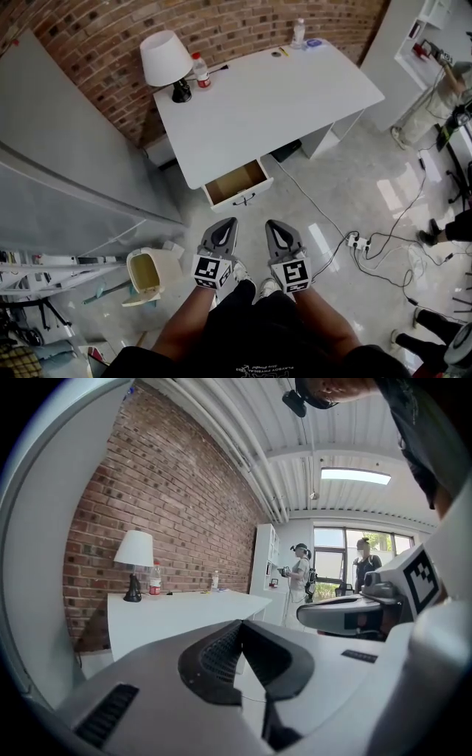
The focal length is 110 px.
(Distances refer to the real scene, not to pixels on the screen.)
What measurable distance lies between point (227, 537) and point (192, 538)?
510mm

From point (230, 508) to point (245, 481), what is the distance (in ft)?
2.568

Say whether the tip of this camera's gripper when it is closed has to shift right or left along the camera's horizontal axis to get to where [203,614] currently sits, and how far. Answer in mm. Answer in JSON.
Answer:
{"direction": "left", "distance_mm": 180}

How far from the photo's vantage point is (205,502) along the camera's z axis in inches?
38.93

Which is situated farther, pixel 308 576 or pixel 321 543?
pixel 321 543

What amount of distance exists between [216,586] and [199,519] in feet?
2.280

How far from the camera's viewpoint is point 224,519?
4.150 feet

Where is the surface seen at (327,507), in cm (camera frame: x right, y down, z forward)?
(230.4, -155.1, 221.7)

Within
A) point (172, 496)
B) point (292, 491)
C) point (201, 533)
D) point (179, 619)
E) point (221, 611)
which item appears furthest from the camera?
point (292, 491)

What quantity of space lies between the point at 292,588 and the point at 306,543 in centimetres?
177.3

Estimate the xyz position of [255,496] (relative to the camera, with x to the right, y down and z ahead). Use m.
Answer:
(0.346, -1.393, 1.956)

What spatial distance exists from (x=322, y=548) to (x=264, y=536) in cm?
201.8

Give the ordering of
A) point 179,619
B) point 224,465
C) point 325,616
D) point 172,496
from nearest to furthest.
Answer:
1. point 325,616
2. point 179,619
3. point 172,496
4. point 224,465

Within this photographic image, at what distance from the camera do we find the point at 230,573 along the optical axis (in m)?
1.470

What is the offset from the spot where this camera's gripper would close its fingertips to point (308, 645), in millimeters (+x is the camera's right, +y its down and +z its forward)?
(32, -8, -61)

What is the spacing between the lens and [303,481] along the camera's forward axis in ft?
5.654

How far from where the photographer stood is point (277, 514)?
2.457 metres

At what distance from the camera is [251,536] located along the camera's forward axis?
6.221ft

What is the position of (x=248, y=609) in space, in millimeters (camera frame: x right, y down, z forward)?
(69, 287, 718)

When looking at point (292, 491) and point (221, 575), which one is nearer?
point (221, 575)

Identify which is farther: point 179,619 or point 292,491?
point 292,491

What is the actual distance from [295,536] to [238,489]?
2.043 meters

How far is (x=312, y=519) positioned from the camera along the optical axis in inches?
101.42

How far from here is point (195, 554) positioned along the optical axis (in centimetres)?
97.2

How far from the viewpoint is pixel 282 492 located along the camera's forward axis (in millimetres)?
2193

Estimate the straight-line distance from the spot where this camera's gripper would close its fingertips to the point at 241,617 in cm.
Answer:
49.4

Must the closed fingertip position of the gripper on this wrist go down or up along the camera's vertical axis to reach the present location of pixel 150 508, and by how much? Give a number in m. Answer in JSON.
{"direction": "up", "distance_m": 0.448}
